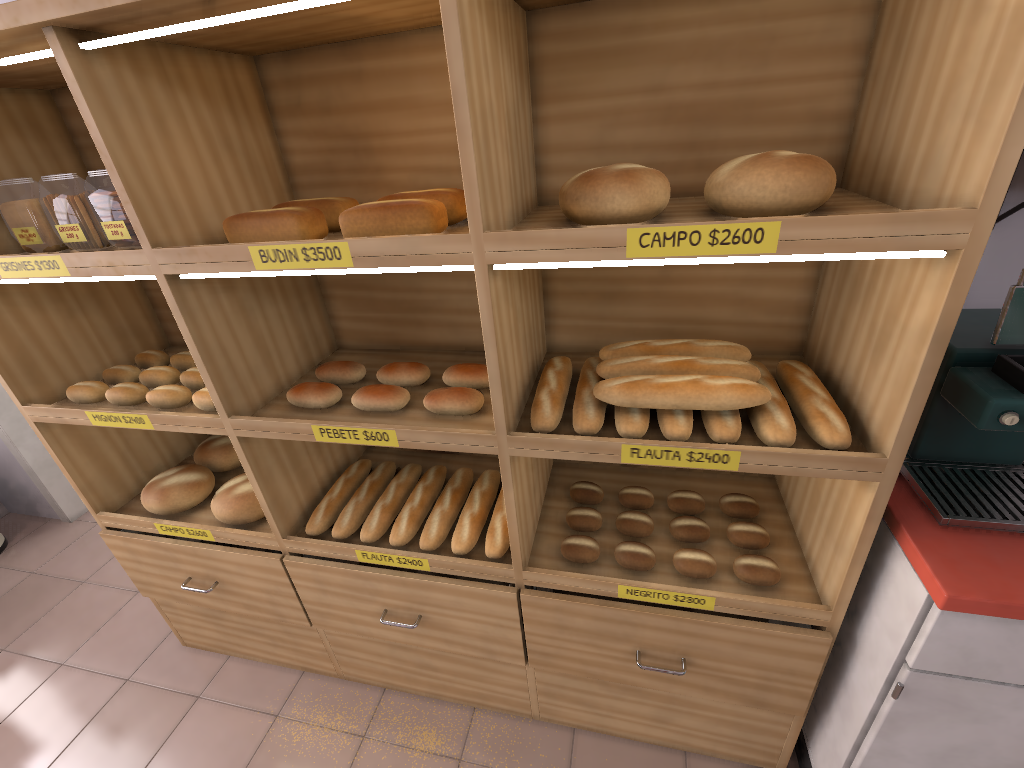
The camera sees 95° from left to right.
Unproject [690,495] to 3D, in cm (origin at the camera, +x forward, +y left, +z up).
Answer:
(123.1, -46.7, -29.2)

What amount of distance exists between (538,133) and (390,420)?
28.22 inches

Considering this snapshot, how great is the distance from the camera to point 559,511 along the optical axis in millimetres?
1283

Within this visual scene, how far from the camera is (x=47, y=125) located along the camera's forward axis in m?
1.258

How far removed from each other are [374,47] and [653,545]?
51.70 inches

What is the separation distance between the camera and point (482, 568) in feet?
3.661

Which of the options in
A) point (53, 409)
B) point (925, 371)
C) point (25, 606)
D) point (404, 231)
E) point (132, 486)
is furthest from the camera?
point (25, 606)

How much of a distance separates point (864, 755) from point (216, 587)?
1.665 m

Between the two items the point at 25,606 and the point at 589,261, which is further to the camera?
the point at 25,606

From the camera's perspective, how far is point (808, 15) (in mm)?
849

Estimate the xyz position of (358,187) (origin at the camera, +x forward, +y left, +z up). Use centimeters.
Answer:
(119.4, 39.0, 49.9)

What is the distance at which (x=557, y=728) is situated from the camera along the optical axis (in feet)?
4.510

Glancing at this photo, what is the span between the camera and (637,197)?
30.70 inches

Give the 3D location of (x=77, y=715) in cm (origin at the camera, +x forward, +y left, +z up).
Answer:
(153.3, 141.7, -108.1)

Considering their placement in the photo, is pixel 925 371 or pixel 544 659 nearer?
pixel 925 371

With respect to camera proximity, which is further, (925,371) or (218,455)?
(218,455)

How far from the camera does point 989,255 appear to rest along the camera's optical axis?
0.973m

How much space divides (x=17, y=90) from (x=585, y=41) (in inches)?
56.21

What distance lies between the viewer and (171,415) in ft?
3.628

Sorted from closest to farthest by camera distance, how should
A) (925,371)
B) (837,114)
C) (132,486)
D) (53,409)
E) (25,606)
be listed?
(925,371)
(837,114)
(53,409)
(132,486)
(25,606)

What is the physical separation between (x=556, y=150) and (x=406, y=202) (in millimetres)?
412

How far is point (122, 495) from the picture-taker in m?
1.475

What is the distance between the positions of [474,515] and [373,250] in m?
0.730
